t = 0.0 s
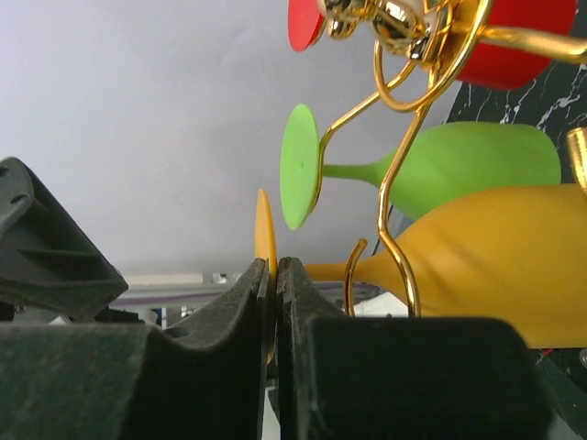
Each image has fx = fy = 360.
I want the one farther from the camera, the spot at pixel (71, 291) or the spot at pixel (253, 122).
spot at pixel (253, 122)
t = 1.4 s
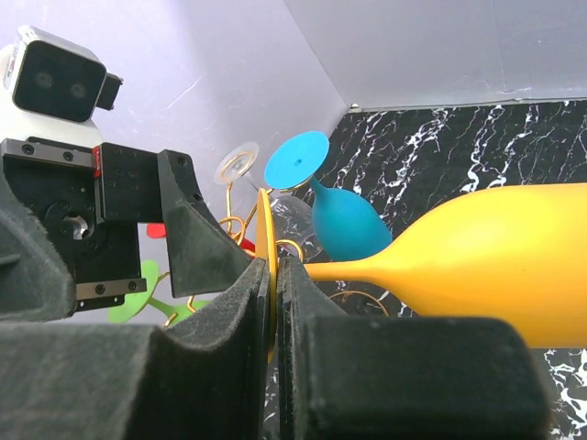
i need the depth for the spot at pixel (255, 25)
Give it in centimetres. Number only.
76
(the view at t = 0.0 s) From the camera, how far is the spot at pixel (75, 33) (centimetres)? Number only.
42
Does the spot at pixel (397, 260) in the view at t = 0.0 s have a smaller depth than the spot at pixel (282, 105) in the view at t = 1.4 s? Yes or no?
Yes
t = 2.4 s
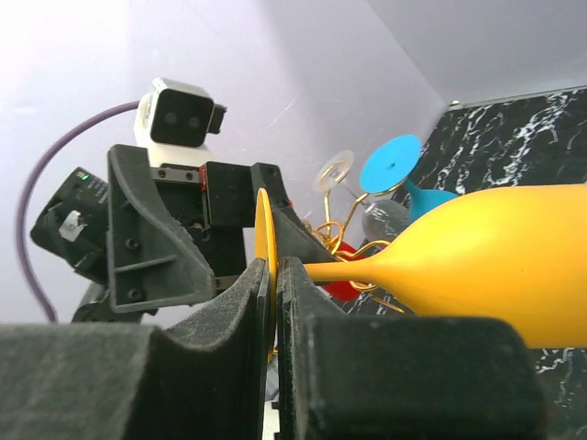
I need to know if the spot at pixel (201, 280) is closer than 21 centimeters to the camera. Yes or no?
Yes
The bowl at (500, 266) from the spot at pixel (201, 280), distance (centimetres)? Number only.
13
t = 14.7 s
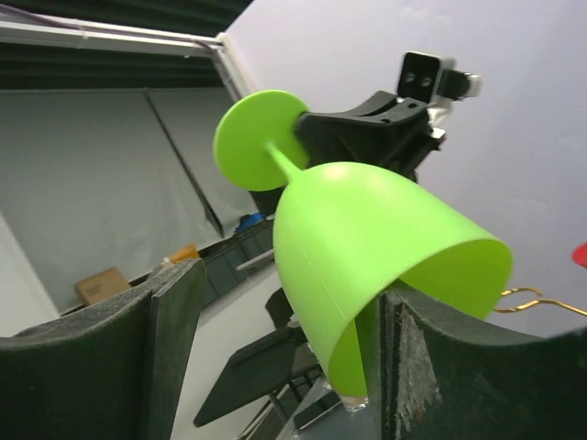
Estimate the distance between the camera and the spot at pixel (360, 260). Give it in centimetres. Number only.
12
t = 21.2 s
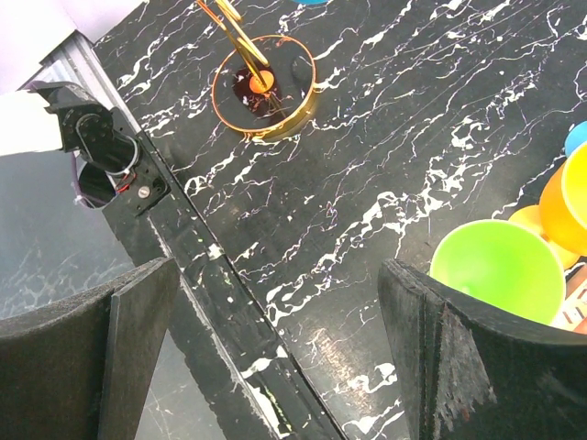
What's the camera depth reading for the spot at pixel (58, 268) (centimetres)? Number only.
56
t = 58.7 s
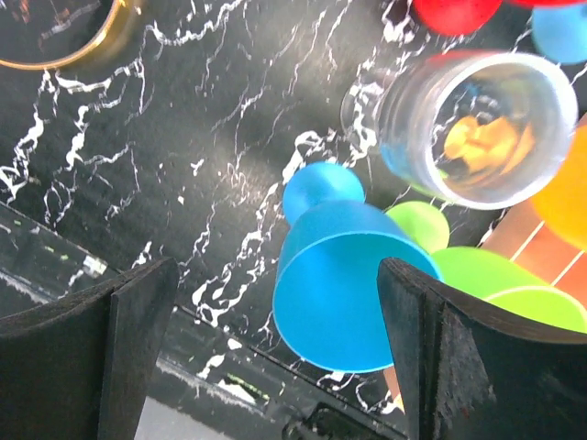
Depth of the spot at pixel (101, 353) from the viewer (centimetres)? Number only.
9
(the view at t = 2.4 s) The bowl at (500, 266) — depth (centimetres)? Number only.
14
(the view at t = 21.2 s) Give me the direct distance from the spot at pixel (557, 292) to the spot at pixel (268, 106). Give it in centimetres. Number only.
39
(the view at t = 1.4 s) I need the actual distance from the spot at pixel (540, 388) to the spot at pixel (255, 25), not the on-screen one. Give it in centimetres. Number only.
85
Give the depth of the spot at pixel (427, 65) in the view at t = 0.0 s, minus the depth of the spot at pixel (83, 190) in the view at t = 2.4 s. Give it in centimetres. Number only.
-14
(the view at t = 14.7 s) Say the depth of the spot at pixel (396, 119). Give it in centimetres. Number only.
28
